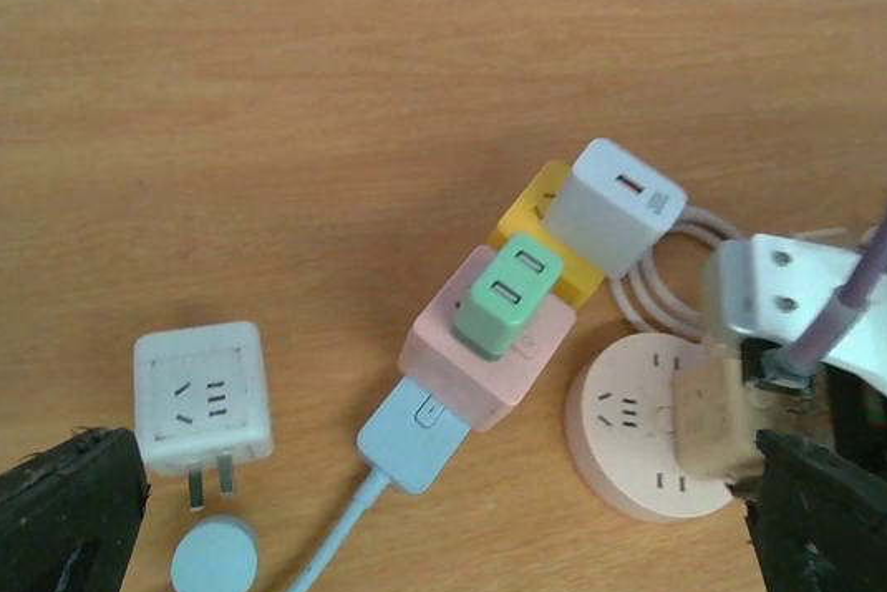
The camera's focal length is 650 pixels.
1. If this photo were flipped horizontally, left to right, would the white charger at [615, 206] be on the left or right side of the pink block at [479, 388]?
Left
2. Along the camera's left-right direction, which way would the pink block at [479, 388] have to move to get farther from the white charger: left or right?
Left
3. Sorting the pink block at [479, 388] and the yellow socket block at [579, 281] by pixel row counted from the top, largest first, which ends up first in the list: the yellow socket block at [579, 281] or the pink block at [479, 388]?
The pink block
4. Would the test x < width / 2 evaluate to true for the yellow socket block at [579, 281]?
No
